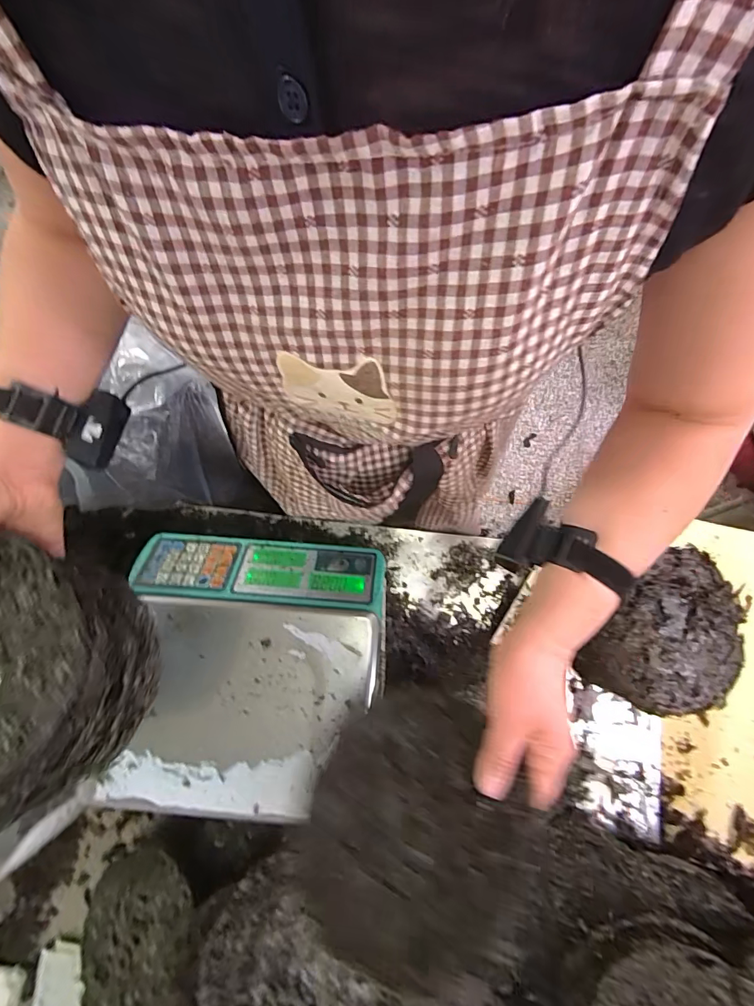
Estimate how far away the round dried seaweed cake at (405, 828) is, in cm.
35.3
